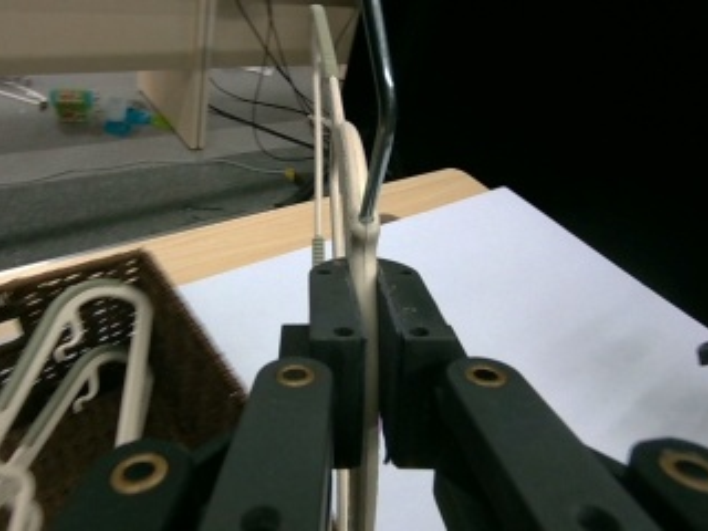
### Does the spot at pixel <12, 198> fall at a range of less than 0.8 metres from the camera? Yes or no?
No

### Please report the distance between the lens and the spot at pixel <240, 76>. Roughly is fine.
About 2.5 metres.

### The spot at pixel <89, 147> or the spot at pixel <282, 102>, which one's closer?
The spot at pixel <89, 147> is the nearer one.

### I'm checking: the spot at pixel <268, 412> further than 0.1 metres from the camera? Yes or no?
No

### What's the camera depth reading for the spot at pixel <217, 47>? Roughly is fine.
It's 1.7 metres away.

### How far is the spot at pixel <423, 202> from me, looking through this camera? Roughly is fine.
I'd say 0.7 metres.

